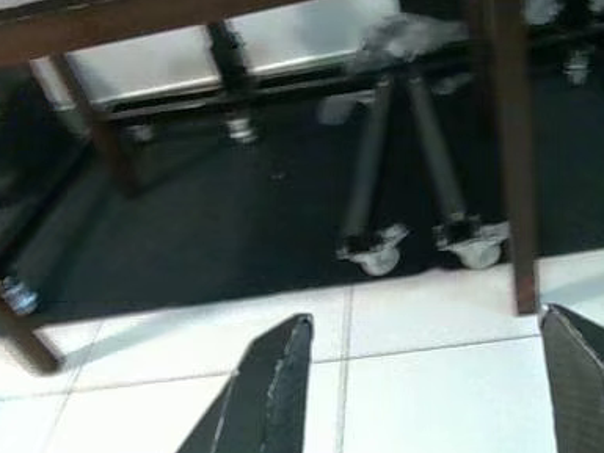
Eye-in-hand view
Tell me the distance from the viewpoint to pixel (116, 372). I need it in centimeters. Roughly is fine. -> 124 cm
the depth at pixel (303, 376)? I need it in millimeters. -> 106 mm
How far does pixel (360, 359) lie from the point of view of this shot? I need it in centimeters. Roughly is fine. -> 109 cm
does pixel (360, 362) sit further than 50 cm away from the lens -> Yes
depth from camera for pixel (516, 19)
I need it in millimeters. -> 746 mm
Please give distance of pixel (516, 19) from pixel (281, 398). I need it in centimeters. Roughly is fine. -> 76 cm
